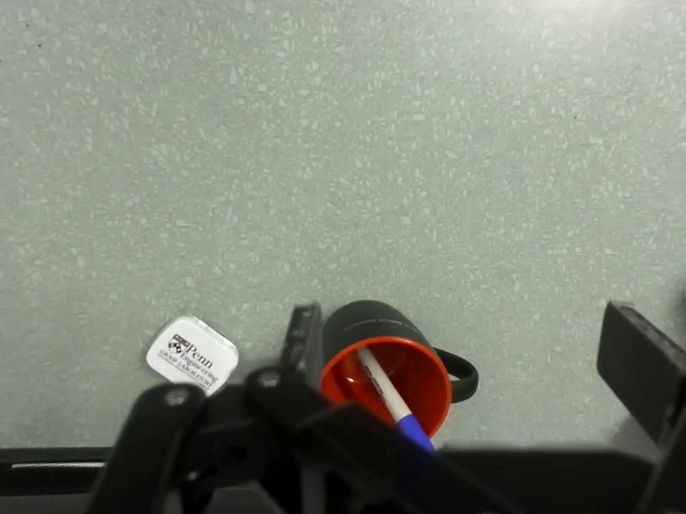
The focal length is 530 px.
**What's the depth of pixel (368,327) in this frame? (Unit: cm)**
34

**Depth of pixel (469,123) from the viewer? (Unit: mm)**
371

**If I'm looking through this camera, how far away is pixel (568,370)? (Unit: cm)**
44

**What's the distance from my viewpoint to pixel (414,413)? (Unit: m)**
0.37

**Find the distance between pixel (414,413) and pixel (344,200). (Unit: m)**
0.16

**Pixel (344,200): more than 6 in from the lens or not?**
yes

